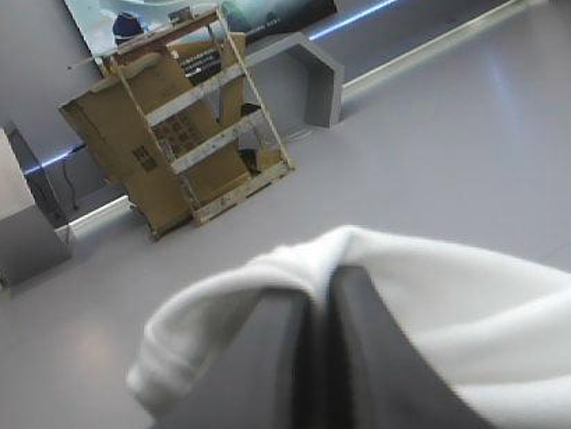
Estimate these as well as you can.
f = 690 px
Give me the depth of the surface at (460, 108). 4018 mm.
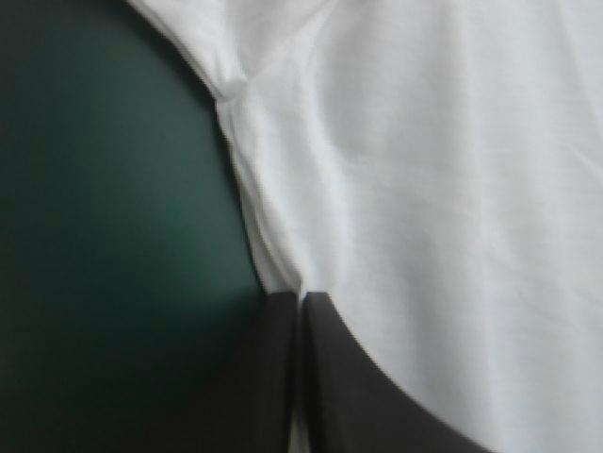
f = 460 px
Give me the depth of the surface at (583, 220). 166 mm.
